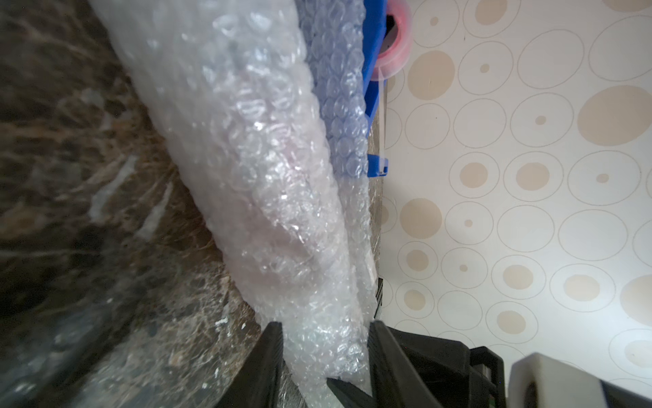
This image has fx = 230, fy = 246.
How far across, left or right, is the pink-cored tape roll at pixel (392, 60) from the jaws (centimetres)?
That's 4.6 centimetres to the right.
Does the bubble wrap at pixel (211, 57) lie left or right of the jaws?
Going by the photo, left.
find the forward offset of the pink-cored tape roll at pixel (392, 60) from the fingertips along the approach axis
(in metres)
0.114 metres in the pointing direction.
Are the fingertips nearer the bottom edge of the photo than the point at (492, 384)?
No.
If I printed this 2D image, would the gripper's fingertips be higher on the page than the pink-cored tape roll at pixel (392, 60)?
No.
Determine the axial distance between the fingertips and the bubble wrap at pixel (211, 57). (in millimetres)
Approximately 15 millimetres.
